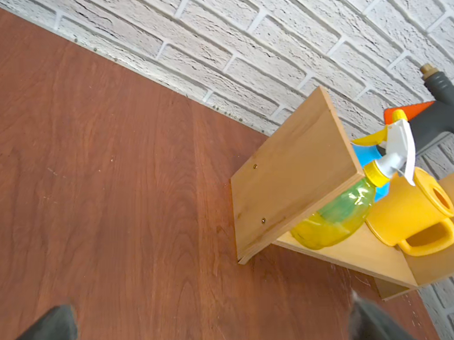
What is the fingertip distance to the yellow spray bottle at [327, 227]? -> approximately 33 centimeters
